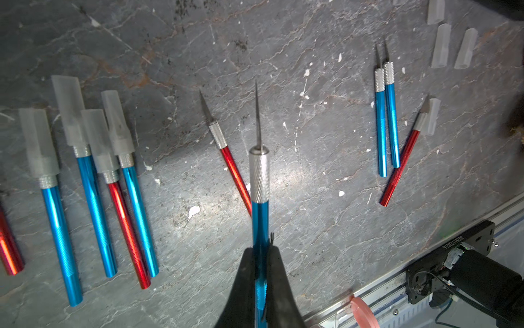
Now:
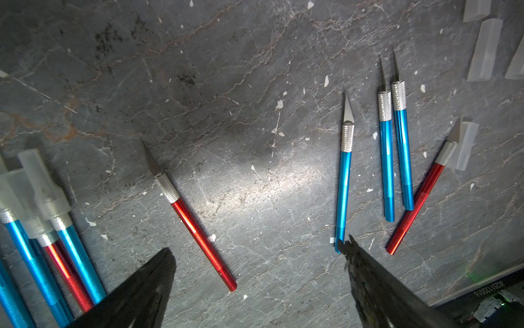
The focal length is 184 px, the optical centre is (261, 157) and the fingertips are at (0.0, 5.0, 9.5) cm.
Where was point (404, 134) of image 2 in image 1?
[392, 104]
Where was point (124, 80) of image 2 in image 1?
[193, 40]
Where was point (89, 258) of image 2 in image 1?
[141, 202]
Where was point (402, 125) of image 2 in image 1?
[391, 97]
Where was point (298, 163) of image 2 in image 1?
[318, 123]
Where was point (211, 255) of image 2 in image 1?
[248, 201]
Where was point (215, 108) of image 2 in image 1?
[260, 70]
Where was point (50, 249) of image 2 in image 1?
[113, 187]
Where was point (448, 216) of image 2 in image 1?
[422, 176]
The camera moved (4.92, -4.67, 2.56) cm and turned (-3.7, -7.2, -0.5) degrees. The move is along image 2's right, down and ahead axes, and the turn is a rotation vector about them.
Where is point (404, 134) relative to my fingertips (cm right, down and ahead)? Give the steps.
Match in image 1: (392, 104)
Lens distortion: small, but non-square pixels can throw off triangulation
Depth ≈ 14.6 cm
Right of the camera = (x − centre x) × depth / focal length = (404 − 261) × 14.6 / 184 = 11.3 cm
Down from the camera = (y − centre y) × depth / focal length = (134 − 157) × 14.6 / 184 = -1.8 cm
Offset = (right, down, depth) − fingertips = (11.3, -1.8, 14.6) − (0.0, 5.0, 9.5) = (11.3, -6.8, 5.1) cm
Between the fingers? no
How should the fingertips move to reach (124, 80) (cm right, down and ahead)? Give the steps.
Match in image 1: (193, 40)
Lens distortion: small
With the camera's turn undone = (193, 40) rotated by (3.7, 7.2, 0.5) degrees = (217, 27)
Shift in x = 217 − 124 = 93 px
Pixels from centre = 217 − 261 = -44 px
Depth = (focal length × move right − pixels from centre × move ahead) / shift = (184 × 4.92 − (-44) × 2.56) / 93 = (905.28 − (-112.64)) / 93 = 1017.92 / 93 = 10.9 cm
Right of the camera ≈ -8.2 cm
Down from the camera ≈ -4.3 cm
Offset = (right, down, depth) − fingertips = (-8.2, -4.3, 10.9) − (0.0, 5.0, 9.5) = (-8.2, -9.3, 1.4) cm
Between the fingers? no
